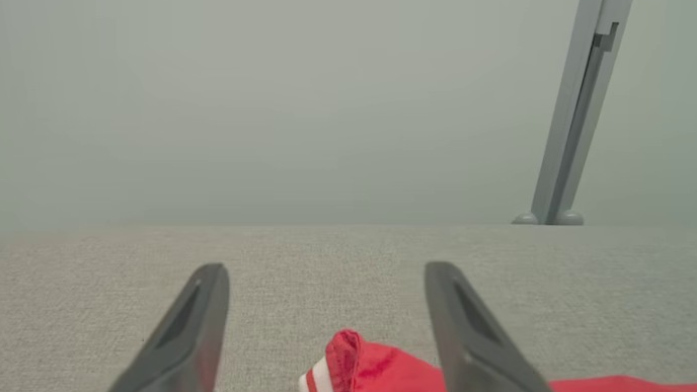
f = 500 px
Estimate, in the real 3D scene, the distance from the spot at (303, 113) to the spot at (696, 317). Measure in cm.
49.2 cm
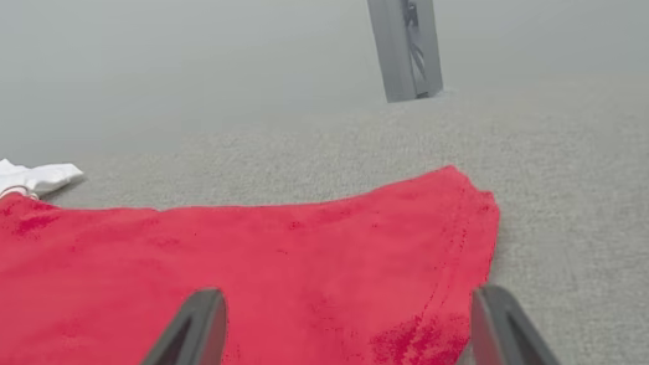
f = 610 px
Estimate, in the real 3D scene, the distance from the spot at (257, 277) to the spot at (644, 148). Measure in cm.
19.5 cm
